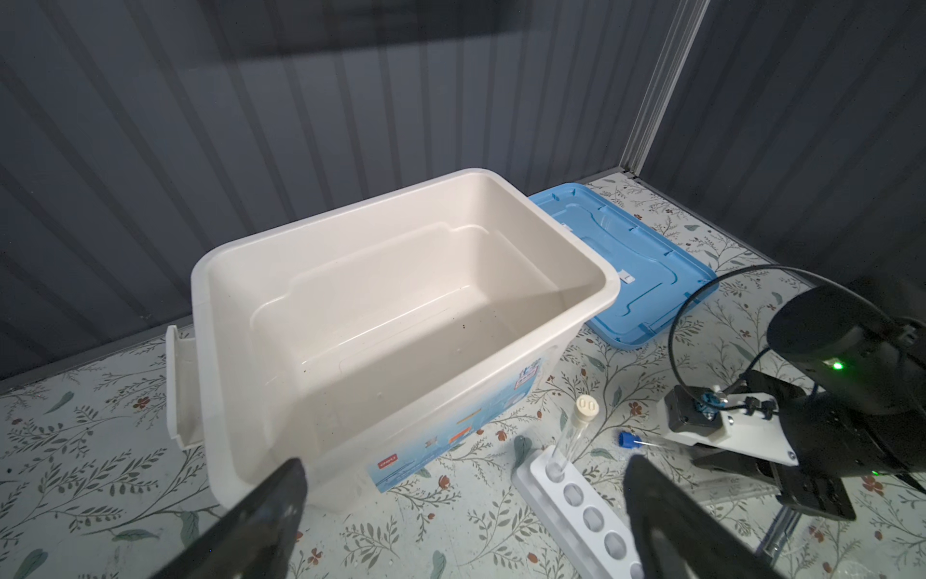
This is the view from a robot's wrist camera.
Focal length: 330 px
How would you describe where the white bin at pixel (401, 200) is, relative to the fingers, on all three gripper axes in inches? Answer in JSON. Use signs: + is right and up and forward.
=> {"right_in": -2.6, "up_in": 0.2, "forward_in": 12.3}
